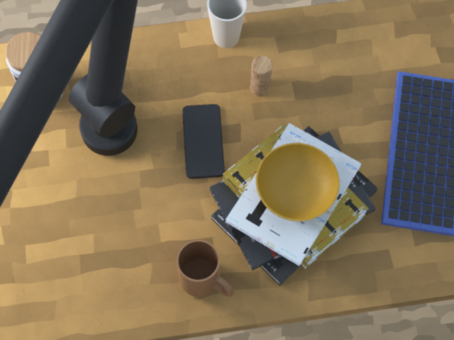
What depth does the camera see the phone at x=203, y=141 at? about 1.51 meters
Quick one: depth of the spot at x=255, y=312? about 1.40 meters
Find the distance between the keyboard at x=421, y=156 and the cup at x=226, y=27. about 0.42 meters
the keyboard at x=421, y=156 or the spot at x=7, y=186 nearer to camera the spot at x=7, y=186
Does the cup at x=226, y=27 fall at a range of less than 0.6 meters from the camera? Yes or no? no
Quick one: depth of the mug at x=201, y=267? about 1.43 meters
